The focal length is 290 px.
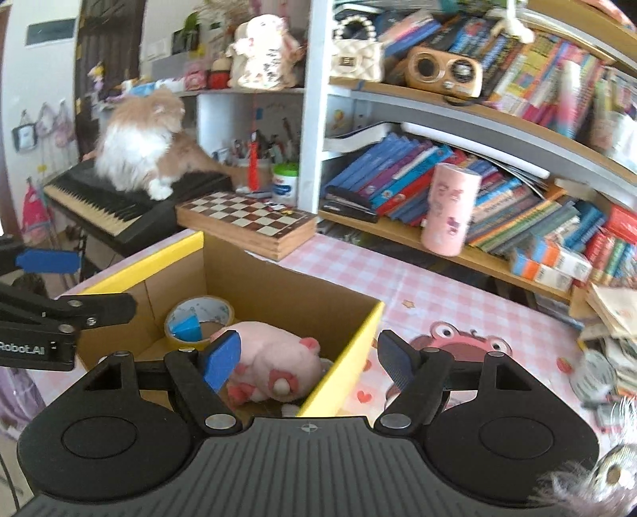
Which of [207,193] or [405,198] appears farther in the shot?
[207,193]

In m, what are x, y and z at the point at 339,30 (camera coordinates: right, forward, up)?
(0.065, 0.456, 0.469)

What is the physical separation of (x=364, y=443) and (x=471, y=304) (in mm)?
496

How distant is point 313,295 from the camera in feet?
0.962

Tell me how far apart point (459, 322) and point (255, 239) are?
1.223ft

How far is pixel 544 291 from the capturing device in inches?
17.73

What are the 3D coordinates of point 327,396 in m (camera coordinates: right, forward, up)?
(0.014, 0.194, -0.093)

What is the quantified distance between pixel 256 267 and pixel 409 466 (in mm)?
293

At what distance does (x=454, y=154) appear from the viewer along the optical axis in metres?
0.514

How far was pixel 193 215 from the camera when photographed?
0.591m

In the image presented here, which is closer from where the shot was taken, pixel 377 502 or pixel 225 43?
pixel 377 502

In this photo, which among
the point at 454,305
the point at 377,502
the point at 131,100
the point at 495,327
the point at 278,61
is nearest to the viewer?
the point at 377,502

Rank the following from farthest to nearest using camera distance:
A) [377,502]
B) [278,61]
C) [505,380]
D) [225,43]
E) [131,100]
[225,43], [131,100], [278,61], [505,380], [377,502]

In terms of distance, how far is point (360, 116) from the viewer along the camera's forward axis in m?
0.741

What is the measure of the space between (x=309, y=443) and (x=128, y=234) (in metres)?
0.637

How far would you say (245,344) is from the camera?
256mm

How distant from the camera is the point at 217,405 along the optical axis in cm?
6.1

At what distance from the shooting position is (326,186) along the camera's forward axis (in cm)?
64.7

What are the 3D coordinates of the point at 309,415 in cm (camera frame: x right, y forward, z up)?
(0.1, 16.9, -9.4)

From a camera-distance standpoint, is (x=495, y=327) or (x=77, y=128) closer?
(x=495, y=327)

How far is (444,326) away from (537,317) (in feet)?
0.750

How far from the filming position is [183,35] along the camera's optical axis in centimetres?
83.8

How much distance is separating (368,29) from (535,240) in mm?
527
